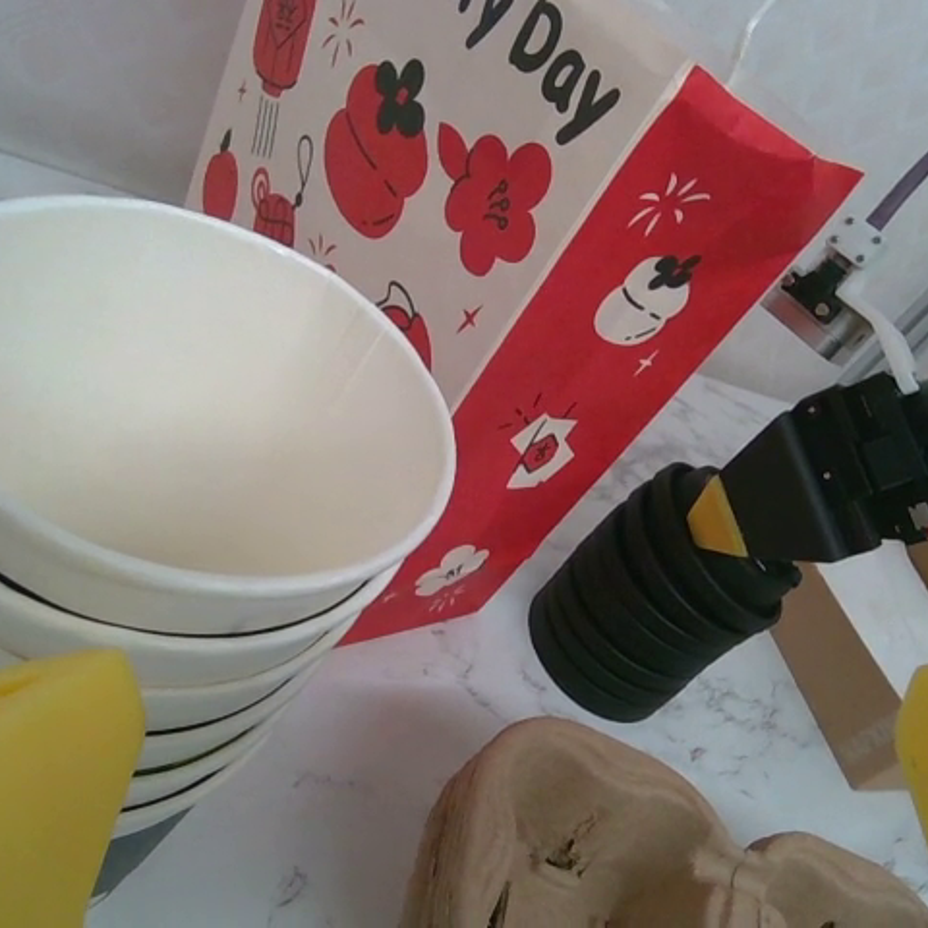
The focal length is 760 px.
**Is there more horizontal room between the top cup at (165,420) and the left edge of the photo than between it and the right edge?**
no

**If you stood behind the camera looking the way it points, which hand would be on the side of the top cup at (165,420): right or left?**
left

